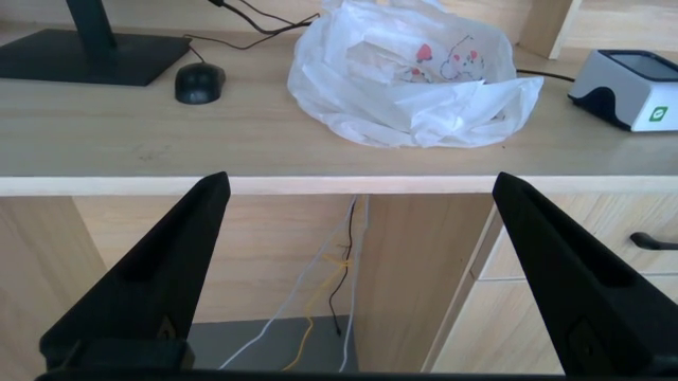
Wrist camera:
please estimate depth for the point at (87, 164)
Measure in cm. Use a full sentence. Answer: The camera sees the point at (87, 164) at a depth of 29.0 centimeters.
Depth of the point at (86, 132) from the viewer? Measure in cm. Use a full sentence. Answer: The range from the camera to the point at (86, 132) is 33.3 centimeters.
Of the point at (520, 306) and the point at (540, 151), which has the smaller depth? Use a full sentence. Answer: Comparing the point at (520, 306) with the point at (540, 151), the nearer to the camera is the point at (540, 151).
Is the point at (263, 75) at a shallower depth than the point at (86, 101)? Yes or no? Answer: no
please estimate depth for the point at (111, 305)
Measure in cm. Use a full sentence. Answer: The photo places the point at (111, 305) at a depth of 7.3 centimeters.
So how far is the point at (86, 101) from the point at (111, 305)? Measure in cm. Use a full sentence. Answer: The point at (86, 101) and the point at (111, 305) are 41.7 centimeters apart.
